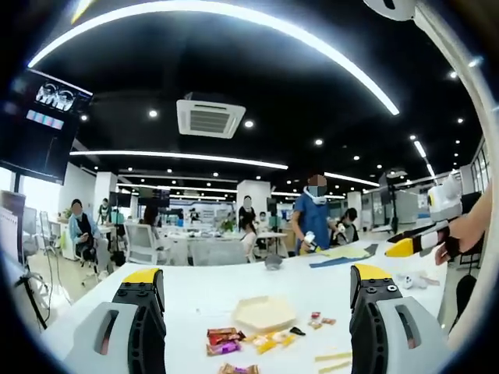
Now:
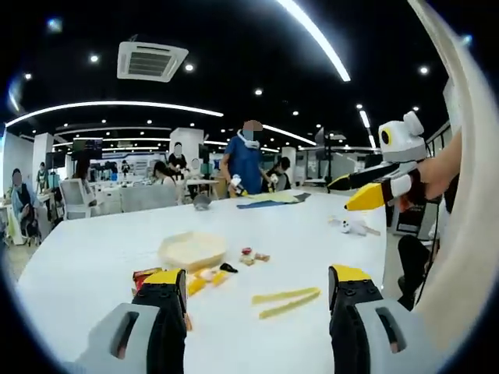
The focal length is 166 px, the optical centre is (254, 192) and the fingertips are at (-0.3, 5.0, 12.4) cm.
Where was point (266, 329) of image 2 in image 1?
out of view
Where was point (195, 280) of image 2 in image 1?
[267, 342]
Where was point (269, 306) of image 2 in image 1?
[329, 364]
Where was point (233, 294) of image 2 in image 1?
[299, 354]
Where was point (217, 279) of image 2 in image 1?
[287, 341]
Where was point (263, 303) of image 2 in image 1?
[323, 362]
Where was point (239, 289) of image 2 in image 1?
[305, 350]
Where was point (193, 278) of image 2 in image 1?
[265, 340]
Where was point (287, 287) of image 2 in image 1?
[347, 349]
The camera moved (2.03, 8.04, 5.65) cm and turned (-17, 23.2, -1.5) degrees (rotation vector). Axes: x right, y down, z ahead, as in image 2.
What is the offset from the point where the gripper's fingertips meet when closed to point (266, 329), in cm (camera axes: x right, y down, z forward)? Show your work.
Same point in image 1: out of view, so can't triangulate
Depth by eye ≈ 20.3 cm
Right of the camera ≈ 2.0 cm
Down from the camera ≈ 22.6 cm
Offset = (right, down, depth) − fingertips = (2.0, 22.6, 20.3) − (-0.3, 5.0, 12.4) = (2.3, 17.6, 7.9) cm
Between the fingers? no
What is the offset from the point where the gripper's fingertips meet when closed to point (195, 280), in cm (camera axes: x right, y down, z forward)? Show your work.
Same point in image 1: (267, 342)
Lens distortion: too large to triangulate
Depth by eye ≈ 30.8 cm
Right of the camera ≈ -12.8 cm
Down from the camera ≈ 19.3 cm
Offset = (right, down, depth) − fingertips = (-12.8, 19.3, 30.8) − (-0.3, 5.0, 12.4) = (-12.5, 14.3, 18.4) cm
Between the fingers? no
